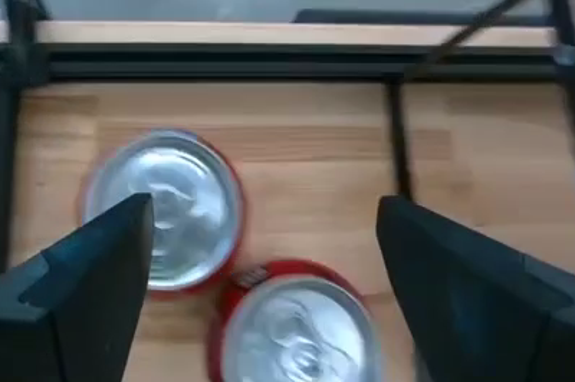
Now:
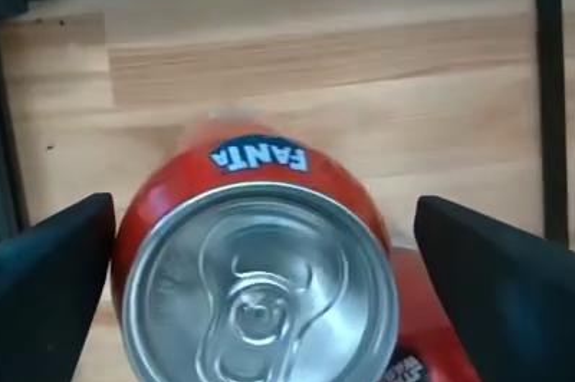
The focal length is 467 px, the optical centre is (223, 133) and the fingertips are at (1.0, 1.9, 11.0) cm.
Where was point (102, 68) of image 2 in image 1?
[90, 133]
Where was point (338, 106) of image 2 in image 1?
[252, 177]
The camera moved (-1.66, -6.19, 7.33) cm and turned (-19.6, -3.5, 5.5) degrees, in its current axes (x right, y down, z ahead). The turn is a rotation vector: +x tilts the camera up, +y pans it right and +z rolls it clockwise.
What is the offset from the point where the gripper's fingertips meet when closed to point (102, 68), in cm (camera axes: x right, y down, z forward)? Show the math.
Match in image 1: (90, 133)
Lens distortion: small
Corrected for the turn = (90, 133) rotated by (19.6, 3.5, -5.5) degrees = (107, -19)
Disparity in y = -19 - 68 = -87 px
Pixels from centre = -19 - 133 = -152 px
Depth = (focal length * move down - pixels from centre * move ahead) / disparity = (467 * (-6.19) - (-152) * 7.33) / (-87) = (-2890.73 - (-1114.16)) / (-87) = -1776.57 / (-87) = 20.4 cm
Right of the camera = (x - centre x) * depth / focal length = (102 - 223) * 20.4 / 467 = -5.3 cm
Down from the camera = (y - centre y) * depth / focal length = (68 - 133) * 20.4 / 467 = -2.8 cm
From the fingertips = (right, down, depth) - fingertips = (-5.3, -2.8, 20.4) - (1.0, 1.9, 11.0) = (-6.3, -4.7, 9.4) cm
Between the fingers? no
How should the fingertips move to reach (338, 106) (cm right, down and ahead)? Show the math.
Match in image 1: (252, 177)
Lens distortion: small
Corrected for the turn = (252, 177) rotated by (19.6, 3.5, -5.5) degrees = (279, 10)
Disparity in y = 10 - 106 = -96 px
Pixels from centre = 10 - 133 = -123 px
Depth = (focal length * move down - pixels from centre * move ahead) / disparity = (467 * (-6.19) - (-123) * 7.33) / (-96) = (-2890.73 - (-901.59)) / (-96) = -1989.14 / (-96) = 20.7 cm
Right of the camera = (x - centre x) * depth / focal length = (338 - 223) * 20.7 / 467 = 5.1 cm
Down from the camera = (y - centre y) * depth / focal length = (106 - 133) * 20.7 / 467 = -1.2 cm
From the fingertips = (right, down, depth) - fingertips = (5.1, -1.2, 20.7) - (1.0, 1.9, 11.0) = (4.1, -3.1, 9.7) cm
Between the fingers? no
